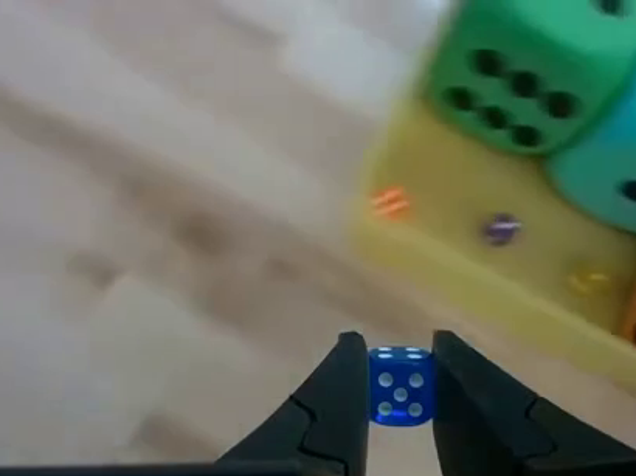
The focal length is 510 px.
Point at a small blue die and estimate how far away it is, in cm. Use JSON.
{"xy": [402, 385], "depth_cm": 10.4}
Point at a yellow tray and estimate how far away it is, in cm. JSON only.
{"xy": [487, 233], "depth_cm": 27.0}
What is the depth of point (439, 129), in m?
0.276
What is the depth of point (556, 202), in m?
0.282
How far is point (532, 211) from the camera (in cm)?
27.8
